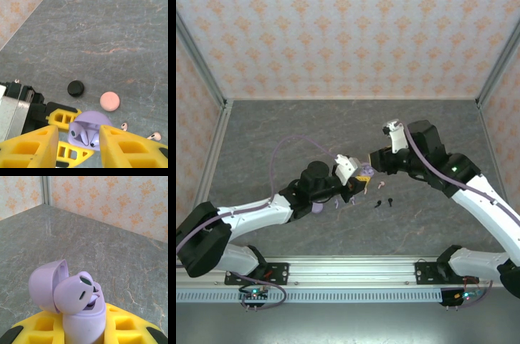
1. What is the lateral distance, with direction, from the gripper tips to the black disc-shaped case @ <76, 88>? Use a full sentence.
The horizontal offset in the image from the tool tip to the black disc-shaped case @ <76, 88> is 0.6 centimetres left.
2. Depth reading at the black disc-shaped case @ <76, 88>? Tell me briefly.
The depth of the black disc-shaped case @ <76, 88> is 41.7 centimetres.
